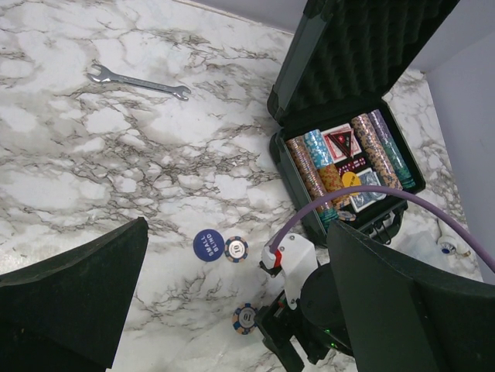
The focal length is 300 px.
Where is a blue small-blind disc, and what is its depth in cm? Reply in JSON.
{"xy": [207, 245], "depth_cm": 44.9}
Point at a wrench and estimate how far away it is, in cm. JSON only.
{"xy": [140, 82], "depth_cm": 47.0}
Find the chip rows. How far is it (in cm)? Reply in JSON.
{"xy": [317, 166], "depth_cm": 54.2}
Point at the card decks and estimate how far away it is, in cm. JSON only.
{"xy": [356, 149], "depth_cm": 61.4}
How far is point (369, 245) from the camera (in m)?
0.107
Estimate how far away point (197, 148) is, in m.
0.485
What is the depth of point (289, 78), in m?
0.440
